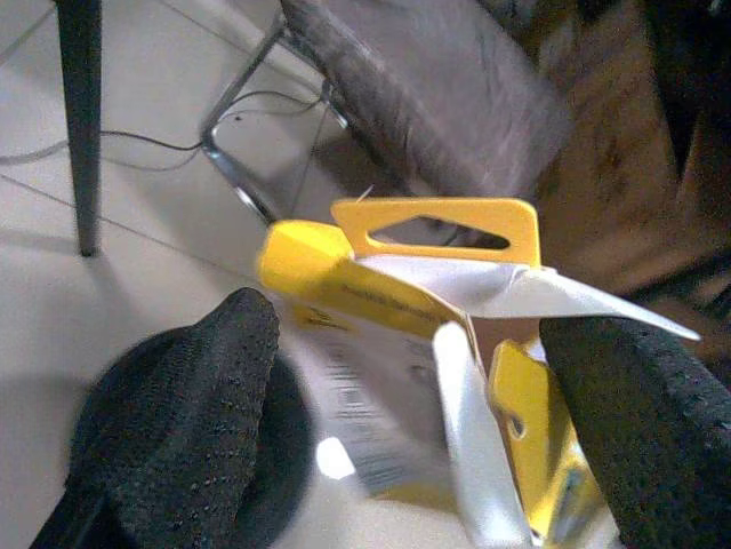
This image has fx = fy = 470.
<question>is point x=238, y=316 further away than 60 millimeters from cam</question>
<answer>Yes.</answer>
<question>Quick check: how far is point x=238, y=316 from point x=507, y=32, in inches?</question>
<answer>Approximately 35.1 inches.</answer>
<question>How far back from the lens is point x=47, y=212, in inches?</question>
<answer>Approximately 28.6 inches.</answer>
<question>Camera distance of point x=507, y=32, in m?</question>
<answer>Approximately 0.820 meters.</answer>
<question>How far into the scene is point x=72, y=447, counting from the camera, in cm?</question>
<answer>Approximately 43.9 centimeters.</answer>
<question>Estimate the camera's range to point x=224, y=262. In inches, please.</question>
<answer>Approximately 33.7 inches.</answer>
